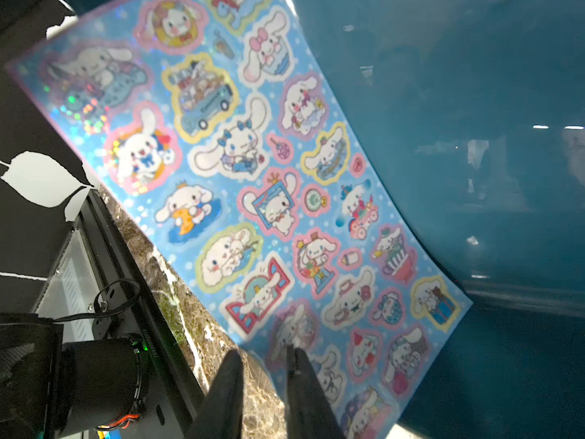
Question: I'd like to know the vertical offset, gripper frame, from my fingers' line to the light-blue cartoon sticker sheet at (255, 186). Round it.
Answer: 5 cm up.

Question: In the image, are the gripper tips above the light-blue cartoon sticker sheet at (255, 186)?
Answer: No.

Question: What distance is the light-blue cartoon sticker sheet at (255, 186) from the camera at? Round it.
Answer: 10 cm.

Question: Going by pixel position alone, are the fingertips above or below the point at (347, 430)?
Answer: Above.

